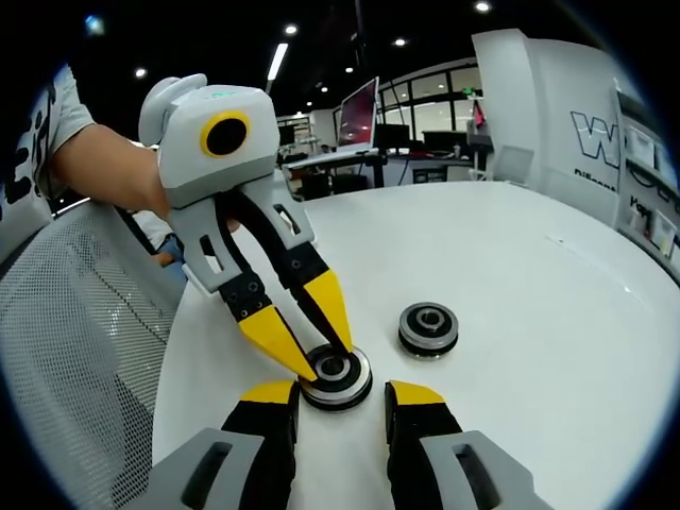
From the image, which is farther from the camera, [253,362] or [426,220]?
[426,220]

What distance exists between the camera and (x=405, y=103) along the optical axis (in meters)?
3.37

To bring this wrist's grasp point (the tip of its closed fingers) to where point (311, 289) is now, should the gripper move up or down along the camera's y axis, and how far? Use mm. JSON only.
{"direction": "up", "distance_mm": 52}

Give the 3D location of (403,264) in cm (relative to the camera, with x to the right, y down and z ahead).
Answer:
(6.9, -0.8, 24.7)

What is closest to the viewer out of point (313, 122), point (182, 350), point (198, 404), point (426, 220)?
point (198, 404)

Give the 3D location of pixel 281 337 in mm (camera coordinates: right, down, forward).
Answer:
(-30, 33, 106)

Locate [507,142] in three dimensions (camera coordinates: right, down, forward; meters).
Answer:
(1.602, -1.244, 1.475)

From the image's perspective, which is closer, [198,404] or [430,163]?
[198,404]

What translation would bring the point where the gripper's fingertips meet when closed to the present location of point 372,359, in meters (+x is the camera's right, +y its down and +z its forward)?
(0.016, -0.002, 0.016)

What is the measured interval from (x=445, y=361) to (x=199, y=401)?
17.1 cm

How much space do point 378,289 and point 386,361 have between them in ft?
0.27

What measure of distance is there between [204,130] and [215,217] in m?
0.05

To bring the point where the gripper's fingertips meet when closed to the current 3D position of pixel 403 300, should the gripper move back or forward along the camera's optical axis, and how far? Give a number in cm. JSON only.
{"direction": "forward", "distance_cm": 6.7}

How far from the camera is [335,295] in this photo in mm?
127

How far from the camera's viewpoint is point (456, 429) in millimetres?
60

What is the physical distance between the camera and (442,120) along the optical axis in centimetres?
285.0

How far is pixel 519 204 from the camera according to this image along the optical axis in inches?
18.60

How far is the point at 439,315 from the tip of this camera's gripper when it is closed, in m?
0.07

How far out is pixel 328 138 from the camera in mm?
4408

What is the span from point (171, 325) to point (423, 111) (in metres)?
4.47

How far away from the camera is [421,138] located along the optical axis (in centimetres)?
342.1

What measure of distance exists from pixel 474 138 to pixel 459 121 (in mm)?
1302

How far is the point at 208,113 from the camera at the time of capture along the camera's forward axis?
0.247 feet

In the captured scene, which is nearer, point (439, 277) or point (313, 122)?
point (439, 277)

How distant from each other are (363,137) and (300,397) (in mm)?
682

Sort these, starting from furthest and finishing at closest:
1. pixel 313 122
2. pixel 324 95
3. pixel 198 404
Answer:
pixel 313 122, pixel 324 95, pixel 198 404

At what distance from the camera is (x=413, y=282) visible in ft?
0.71
